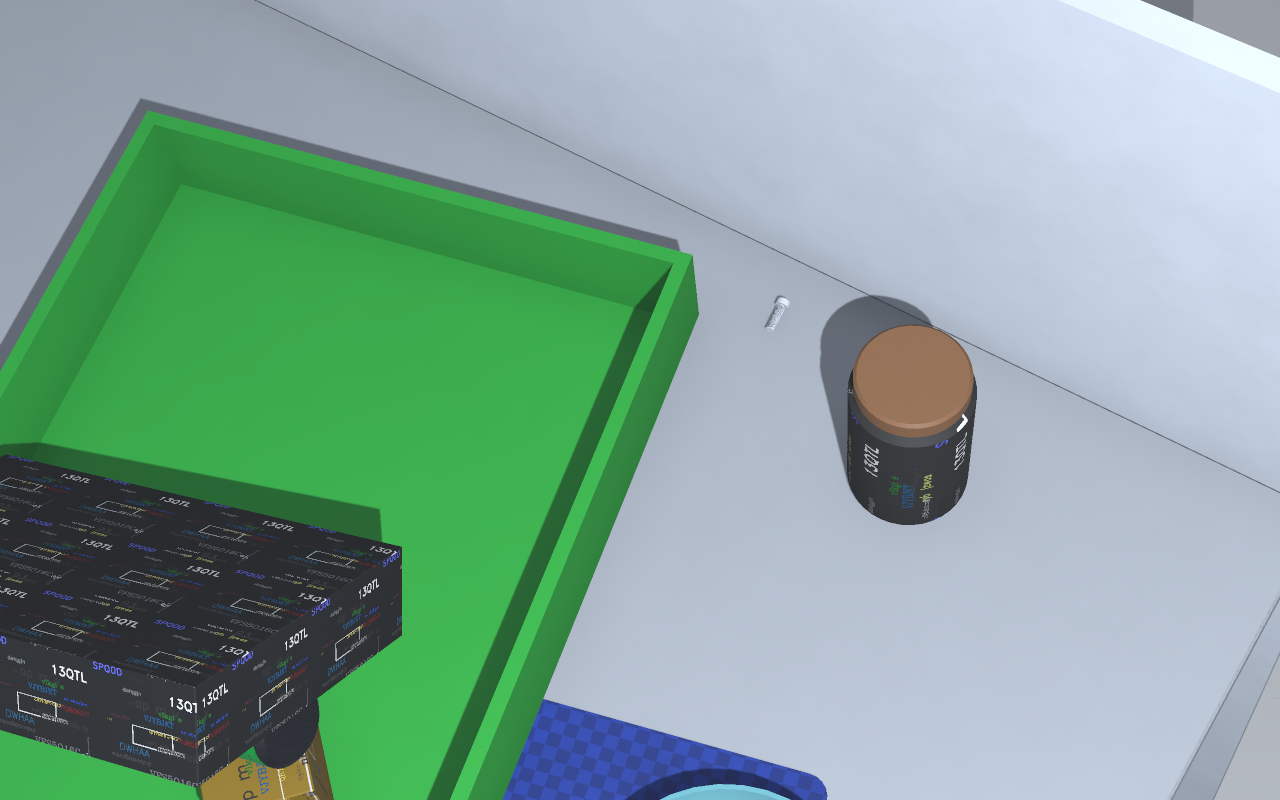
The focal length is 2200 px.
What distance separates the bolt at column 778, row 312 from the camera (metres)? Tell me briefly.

Roughly 1.48 metres from the viewpoint.

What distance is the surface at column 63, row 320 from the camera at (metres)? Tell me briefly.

Roughly 1.47 metres from the viewpoint.

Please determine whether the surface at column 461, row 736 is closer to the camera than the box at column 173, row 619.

no

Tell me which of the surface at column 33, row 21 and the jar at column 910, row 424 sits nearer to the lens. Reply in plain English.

The jar at column 910, row 424, by the look of it.

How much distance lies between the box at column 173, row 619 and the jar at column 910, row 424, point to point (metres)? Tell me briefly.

Just about 0.44 metres.

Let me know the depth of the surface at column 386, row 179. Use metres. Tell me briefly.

Around 1.48 metres.

